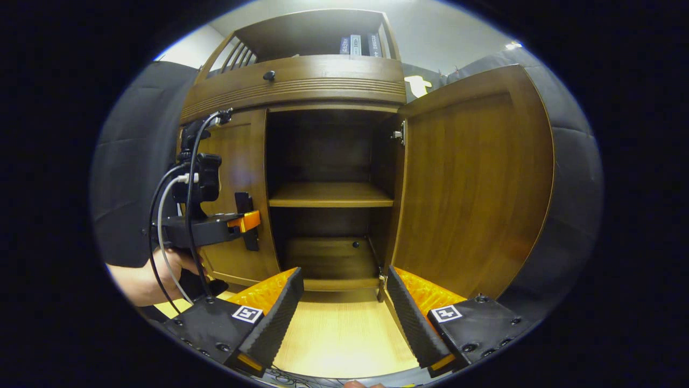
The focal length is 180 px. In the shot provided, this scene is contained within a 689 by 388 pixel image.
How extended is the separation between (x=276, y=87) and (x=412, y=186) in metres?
0.34

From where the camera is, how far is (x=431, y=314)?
0.202 feet

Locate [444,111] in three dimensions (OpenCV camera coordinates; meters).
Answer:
(0.129, -0.129, 0.171)

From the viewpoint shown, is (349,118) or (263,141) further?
(349,118)

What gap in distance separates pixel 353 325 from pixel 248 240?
1.249 feet

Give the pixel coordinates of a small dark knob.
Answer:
(268, 76)

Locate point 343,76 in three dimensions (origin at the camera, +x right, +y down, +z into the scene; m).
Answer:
(-0.005, -0.275, 0.262)

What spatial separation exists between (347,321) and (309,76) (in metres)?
0.69

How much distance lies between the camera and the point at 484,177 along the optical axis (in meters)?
0.13

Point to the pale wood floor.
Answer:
(339, 344)

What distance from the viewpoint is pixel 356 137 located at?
61.7cm

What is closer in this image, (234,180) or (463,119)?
(463,119)

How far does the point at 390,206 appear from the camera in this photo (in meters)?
0.36

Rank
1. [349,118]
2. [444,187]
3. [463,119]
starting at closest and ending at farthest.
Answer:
[463,119] → [444,187] → [349,118]

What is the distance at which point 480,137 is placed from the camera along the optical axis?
12.4 cm

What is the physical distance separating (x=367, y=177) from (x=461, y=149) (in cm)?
51.3

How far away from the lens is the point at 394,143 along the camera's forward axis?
0.35 meters

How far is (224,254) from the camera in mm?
358

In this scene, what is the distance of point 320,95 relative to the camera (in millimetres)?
268
